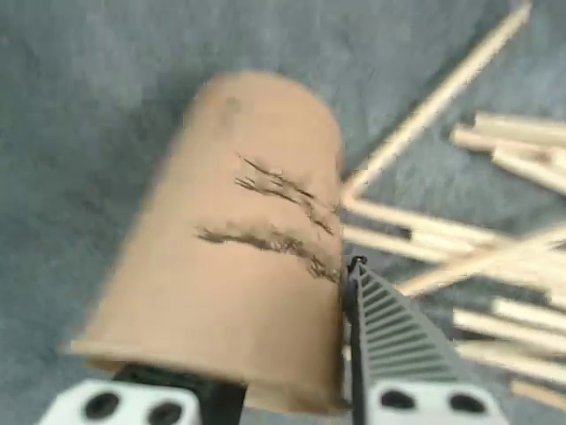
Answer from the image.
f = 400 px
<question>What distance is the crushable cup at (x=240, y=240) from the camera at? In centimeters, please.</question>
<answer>10.1 centimeters</answer>
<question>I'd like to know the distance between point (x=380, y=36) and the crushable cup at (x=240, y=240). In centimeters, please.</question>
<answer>10.0 centimeters</answer>
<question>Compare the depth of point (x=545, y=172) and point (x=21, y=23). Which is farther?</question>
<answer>point (x=21, y=23)</answer>
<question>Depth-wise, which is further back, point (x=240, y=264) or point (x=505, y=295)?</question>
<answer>point (x=505, y=295)</answer>
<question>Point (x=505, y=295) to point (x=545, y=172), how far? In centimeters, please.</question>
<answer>5.1 centimeters</answer>
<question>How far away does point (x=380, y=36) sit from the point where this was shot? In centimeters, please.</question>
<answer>15.0 centimeters</answer>
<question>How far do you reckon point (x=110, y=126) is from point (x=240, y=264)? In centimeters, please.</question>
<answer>11.6 centimeters</answer>
